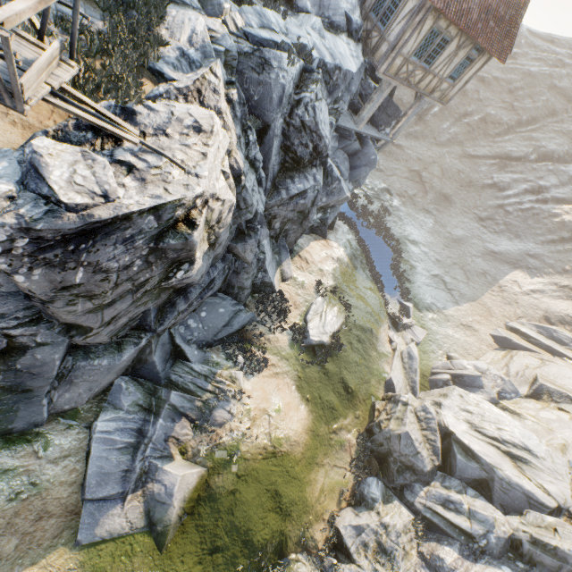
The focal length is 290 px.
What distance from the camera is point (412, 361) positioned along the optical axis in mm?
18375

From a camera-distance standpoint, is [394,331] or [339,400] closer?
[339,400]

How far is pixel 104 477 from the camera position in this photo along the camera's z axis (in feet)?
25.7

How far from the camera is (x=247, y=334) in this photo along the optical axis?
12.5 metres

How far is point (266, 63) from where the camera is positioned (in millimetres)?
8781

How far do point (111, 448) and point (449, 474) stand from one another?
48.4 feet

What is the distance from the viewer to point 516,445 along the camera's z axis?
1394 centimetres

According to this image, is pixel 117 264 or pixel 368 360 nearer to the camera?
pixel 117 264

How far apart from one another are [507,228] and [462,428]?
25.4 m

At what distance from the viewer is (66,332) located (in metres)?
5.46

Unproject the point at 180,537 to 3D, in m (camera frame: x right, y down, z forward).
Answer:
(-3.10, 7.37, 8.38)

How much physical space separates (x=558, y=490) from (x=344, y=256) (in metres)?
15.7

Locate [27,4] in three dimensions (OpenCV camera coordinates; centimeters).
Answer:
(-277, -302, 306)

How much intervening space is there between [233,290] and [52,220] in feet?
25.8

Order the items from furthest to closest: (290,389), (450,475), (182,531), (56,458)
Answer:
(450,475)
(290,389)
(182,531)
(56,458)

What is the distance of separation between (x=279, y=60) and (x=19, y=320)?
973 centimetres

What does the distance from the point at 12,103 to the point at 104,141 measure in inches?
42.9

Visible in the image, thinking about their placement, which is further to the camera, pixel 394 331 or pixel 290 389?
pixel 394 331

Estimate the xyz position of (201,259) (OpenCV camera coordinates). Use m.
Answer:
(-2.04, -0.64, 6.90)

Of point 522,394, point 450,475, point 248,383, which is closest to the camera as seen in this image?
point 248,383

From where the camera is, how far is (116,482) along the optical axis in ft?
26.1

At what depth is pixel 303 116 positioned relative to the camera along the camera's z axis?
10.5m

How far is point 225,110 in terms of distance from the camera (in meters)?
6.71
